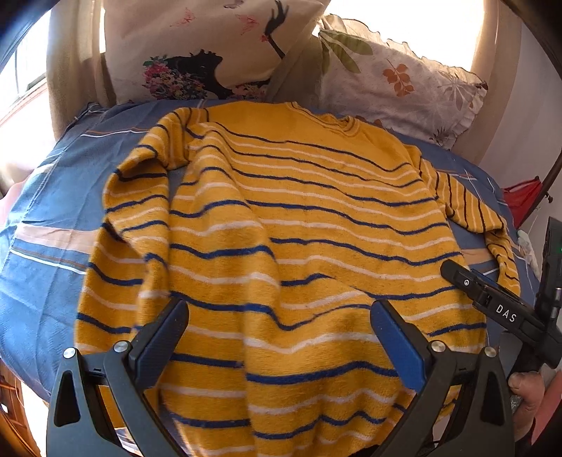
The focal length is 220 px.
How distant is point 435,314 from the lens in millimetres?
137

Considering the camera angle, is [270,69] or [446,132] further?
[446,132]

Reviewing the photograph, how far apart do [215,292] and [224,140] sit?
18.5 centimetres

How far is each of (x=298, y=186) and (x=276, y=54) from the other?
0.270 meters

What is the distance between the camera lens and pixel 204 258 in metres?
0.156

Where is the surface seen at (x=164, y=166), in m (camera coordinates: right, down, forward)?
(-0.128, -0.077, 0.207)

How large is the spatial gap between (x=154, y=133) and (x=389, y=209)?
287mm

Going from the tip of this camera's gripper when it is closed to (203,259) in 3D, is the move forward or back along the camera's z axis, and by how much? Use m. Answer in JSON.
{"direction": "forward", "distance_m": 0.025}

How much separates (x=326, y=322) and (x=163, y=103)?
17.18 inches

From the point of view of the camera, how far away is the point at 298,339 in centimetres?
11.1

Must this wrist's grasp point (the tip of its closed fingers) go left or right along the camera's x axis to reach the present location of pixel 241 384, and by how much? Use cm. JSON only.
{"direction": "left", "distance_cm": 2.2}

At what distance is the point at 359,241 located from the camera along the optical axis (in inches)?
7.63

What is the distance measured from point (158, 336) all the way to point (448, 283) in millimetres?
228

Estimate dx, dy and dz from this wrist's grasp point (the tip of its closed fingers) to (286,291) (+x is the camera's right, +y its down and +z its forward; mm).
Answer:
(5, 5, 22)

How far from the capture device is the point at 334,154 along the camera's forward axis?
277mm

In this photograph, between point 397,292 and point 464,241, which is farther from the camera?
point 464,241

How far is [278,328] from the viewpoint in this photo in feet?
0.386

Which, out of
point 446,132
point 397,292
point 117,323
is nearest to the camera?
point 117,323

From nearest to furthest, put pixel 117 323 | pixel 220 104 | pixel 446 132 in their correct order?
pixel 117 323, pixel 220 104, pixel 446 132

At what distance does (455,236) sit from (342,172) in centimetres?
19.9

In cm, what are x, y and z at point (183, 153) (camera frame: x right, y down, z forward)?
(-11.8, -10.2, 23.4)

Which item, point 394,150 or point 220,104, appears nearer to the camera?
point 394,150

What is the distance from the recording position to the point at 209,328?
12.5cm

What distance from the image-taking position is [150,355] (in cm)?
6.5

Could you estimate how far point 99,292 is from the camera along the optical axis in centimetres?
12.0

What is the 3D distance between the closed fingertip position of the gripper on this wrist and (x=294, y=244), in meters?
0.059

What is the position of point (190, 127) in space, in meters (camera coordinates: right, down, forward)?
(-0.127, -0.155, 0.263)
